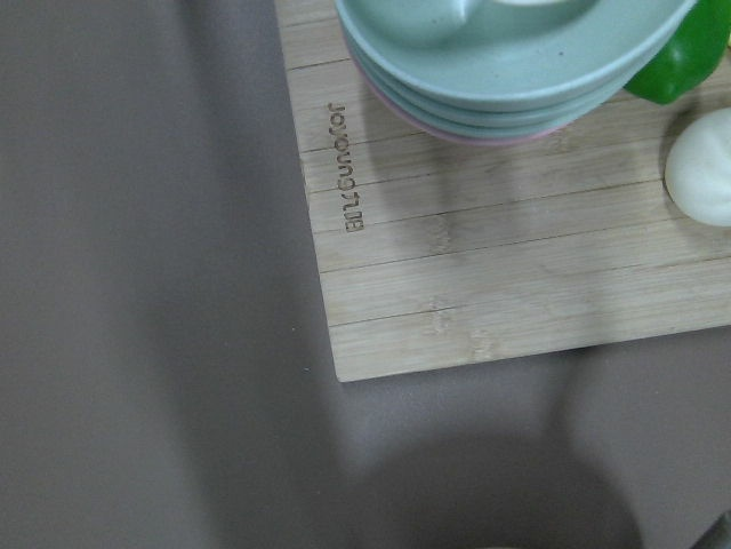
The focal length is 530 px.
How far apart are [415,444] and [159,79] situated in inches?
10.38

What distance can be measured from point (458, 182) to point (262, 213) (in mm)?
115

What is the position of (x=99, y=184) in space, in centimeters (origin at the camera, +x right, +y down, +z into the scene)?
(-15.8, -5.2, 31.3)

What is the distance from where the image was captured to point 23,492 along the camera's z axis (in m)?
0.33

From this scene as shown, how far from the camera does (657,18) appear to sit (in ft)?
0.55

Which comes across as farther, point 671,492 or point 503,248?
point 671,492

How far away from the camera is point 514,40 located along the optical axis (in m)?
0.23

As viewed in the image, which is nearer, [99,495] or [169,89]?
[169,89]

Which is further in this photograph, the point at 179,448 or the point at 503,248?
the point at 179,448

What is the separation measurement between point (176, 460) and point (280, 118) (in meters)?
0.22

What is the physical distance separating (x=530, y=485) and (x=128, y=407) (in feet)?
0.82

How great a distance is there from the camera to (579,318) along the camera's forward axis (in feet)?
0.97

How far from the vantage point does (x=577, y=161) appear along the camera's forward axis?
0.29 m

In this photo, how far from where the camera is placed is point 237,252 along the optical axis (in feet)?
1.03

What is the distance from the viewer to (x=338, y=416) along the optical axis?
0.32 metres

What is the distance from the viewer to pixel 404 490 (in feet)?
1.06

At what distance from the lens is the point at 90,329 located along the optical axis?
12.63 inches

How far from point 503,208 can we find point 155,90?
211 millimetres

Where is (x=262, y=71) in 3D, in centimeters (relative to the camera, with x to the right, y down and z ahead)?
(-6.0, -11.6, 30.5)

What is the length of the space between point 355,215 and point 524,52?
0.12 m

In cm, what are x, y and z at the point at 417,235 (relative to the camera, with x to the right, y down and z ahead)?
(2.8, -2.1, 29.4)
